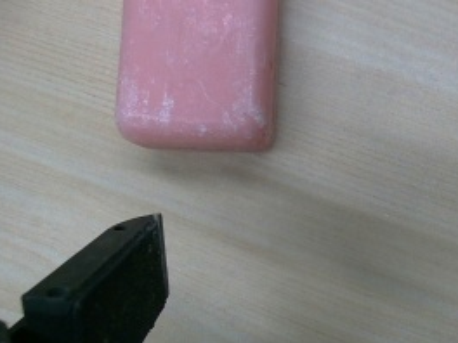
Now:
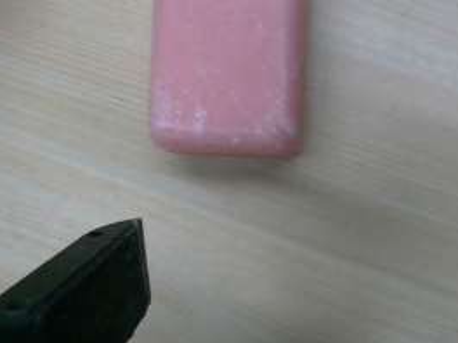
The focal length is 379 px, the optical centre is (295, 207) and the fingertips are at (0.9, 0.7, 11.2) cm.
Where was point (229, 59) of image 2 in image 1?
[197, 48]
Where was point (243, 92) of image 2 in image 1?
[211, 81]
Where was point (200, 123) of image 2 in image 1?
[167, 113]
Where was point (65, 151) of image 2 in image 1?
[34, 147]
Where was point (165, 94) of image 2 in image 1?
[133, 83]
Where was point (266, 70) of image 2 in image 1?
[234, 58]
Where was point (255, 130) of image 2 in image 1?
[223, 119]
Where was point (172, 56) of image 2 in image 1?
[140, 45]
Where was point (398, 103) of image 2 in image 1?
[372, 98]
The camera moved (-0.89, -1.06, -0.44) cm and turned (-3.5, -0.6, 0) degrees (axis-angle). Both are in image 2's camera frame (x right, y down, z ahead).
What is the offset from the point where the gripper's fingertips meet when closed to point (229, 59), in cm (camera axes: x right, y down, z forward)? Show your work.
In image 1: (197, 48)
Lens distortion: small
With the camera's turn undone = (197, 48) rotated by (3.5, 0.6, 0) degrees = (199, 20)
Disparity in y = 20 - 59 = -39 px
Pixels from centre = 20 - 207 = -187 px
Depth = (focal length · move down - pixels from centre · move ahead) / disparity = (379 · (-1.06) - (-187) · (-0.44)) / (-39) = (-401.74 - 82.28) / (-39) = -484.02 / (-39) = 12.4 cm
Right of the camera = (x - centre x) · depth / focal length = (229 - 295) · 12.4 / 379 = -2.2 cm
Down from the camera = (y - centre y) · depth / focal length = (59 - 207) · 12.4 / 379 = -4.8 cm
From the fingertips = (right, down, depth) - fingertips = (-2.2, -4.8, 12.4) - (0.9, 0.7, 11.2) = (-3.1, -5.5, 1.2) cm
Between the fingers? no
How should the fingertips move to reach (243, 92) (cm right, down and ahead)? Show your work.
In image 1: (211, 81)
Lens distortion: small
With the camera's turn undone = (211, 81) rotated by (3.5, 0.6, 0) degrees = (213, 55)
Disparity in y = 55 - 92 = -37 px
Pixels from centre = 55 - 207 = -152 px
Depth = (focal length · move down - pixels from centre · move ahead) / disparity = (379 · (-1.06) - (-152) · (-0.44)) / (-37) = (-401.74 - 66.88) / (-37) = -468.62 / (-37) = 12.7 cm
Right of the camera = (x - centre x) · depth / focal length = (243 - 295) · 12.7 / 379 = -1.7 cm
Down from the camera = (y - centre y) · depth / focal length = (92 - 207) · 12.7 / 379 = -3.9 cm
From the fingertips = (right, down, depth) - fingertips = (-1.7, -3.9, 12.7) - (0.9, 0.7, 11.2) = (-2.6, -4.6, 1.5) cm
Between the fingers? no
